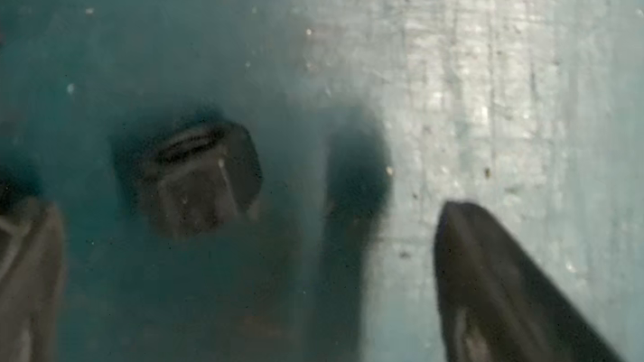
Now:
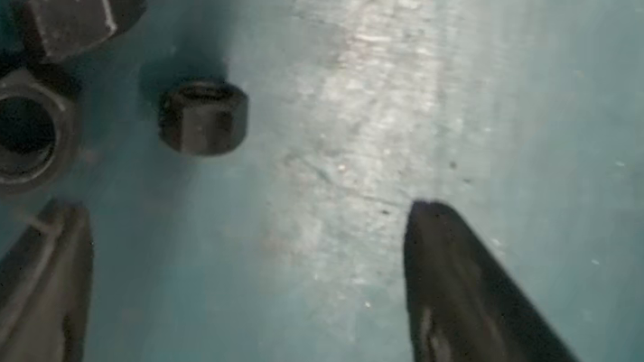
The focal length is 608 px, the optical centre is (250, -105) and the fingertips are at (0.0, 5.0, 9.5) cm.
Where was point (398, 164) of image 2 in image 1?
[410, 186]
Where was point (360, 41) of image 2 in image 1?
[325, 28]
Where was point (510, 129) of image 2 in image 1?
[558, 108]
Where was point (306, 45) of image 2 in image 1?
[252, 50]
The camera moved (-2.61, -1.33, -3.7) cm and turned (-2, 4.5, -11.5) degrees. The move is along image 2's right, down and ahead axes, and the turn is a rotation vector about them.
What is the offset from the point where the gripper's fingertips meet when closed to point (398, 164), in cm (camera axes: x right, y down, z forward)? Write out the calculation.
Same point in image 1: (410, 186)
Lens distortion: small
With the camera's turn undone = (410, 186) rotated by (2, -4.5, 11.5) degrees = (301, 177)
Disparity in x = 301 − 398 = -97 px
Pixels from centre = 301 − 250 = 51 px
Depth = (focal length × move right − pixels from centre × move ahead) ÷ disparity = (608 × (-2.61) − 51 × (-3.7)) ÷ (-97) = (-1586.88 − (-188.7)) ÷ (-97) = -1398.18 ÷ (-97) = 14.4 cm
Right of the camera ≈ 3.5 cm
Down from the camera ≈ 6.0 cm
From the fingertips = (right, down, depth) − fingertips = (3.5, 6.0, 14.4) − (0.0, 5.0, 9.5) = (3.5, 1.0, 4.9) cm
Is that point where the fingertips would close? no
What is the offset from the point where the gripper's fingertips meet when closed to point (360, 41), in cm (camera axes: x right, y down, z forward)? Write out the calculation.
Same point in image 1: (325, 28)
Lens distortion: small
With the camera's turn undone = (325, 28) rotated by (2, -4.5, 11.5) degrees = (251, 13)
Disparity in x = 251 − 360 = -109 px
Pixels from centre = 251 − 250 = 1 px
Depth = (focal length × move right − pixels from centre × move ahead) ÷ disparity = (608 × (-2.61) − 1 × (-3.7)) ÷ (-109) = (-1586.88 − (-3.7)) ÷ (-109) = -1583.18 ÷ (-109) = 14.5 cm
Right of the camera ≈ 2.7 cm
Down from the camera ≈ 3.3 cm
From the fingertips = (right, down, depth) − fingertips = (2.7, 3.3, 14.5) − (0.0, 5.0, 9.5) = (2.7, -1.7, 5.0) cm
Is that point where the fingertips would close? no
